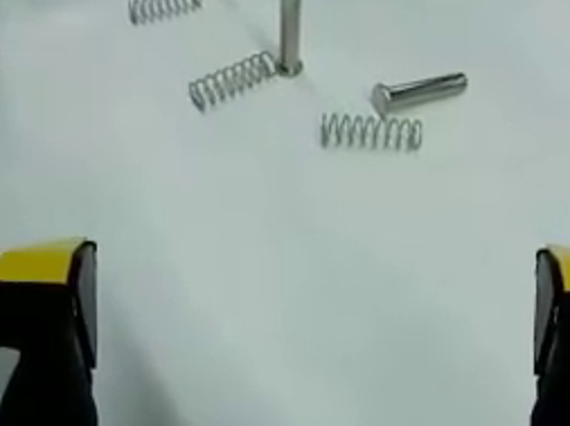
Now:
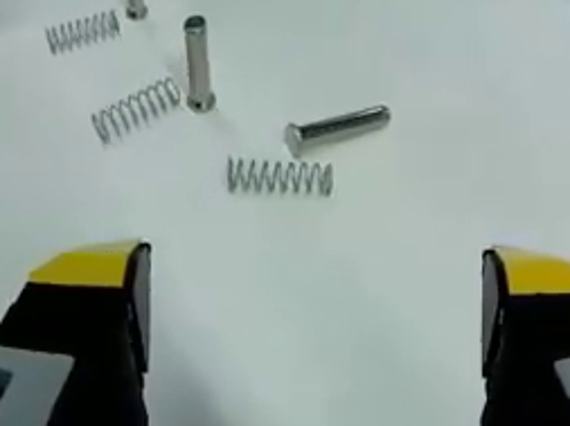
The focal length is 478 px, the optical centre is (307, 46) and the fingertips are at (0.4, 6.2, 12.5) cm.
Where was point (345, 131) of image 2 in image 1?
[428, 95]
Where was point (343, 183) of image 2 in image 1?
[429, 141]
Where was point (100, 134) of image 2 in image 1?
[195, 101]
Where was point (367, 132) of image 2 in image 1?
[447, 96]
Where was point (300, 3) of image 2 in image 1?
out of view
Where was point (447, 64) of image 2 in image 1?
[510, 44]
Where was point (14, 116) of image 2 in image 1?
[100, 81]
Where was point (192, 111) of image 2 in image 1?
[281, 76]
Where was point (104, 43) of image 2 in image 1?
[186, 18]
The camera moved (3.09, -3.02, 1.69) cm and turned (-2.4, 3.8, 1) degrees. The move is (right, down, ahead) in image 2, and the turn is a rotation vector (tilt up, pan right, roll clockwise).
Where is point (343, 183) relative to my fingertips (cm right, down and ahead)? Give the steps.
Match in image 1: (429, 141)
Lens distortion: small
Without the rotation = (429, 141) rotated by (2.4, -3.8, -1) degrees = (396, 117)
Shift in y = 117 - 183 = -66 px
Pixels from centre = 117 - 46 = 71 px
Depth = (focal length · move down - pixels from centre · move ahead) / shift = (478 · (-3.02) - 71 · 1.69) / (-66) = (-1443.56 - 119.99) / (-66) = -1563.55 / (-66) = 23.7 cm
Right of the camera ≈ 1.9 cm
Down from the camera ≈ 7.0 cm
From the fingertips = (right, down, depth) - fingertips = (1.9, 7.0, 23.7) - (0.4, 6.2, 12.5) = (1.5, 0.8, 11.2) cm
Is that point where the fingertips would close? no
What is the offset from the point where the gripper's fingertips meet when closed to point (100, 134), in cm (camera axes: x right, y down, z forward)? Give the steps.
Match in image 1: (195, 101)
Lens distortion: too large to triangulate
Depth ≈ 24.4 cm
Right of the camera ≈ -11.5 cm
Down from the camera ≈ 4.9 cm
From the fingertips = (right, down, depth) - fingertips = (-11.5, 4.9, 24.4) - (0.4, 6.2, 12.5) = (-11.9, -1.3, 11.9) cm
Is that point where the fingertips would close? no
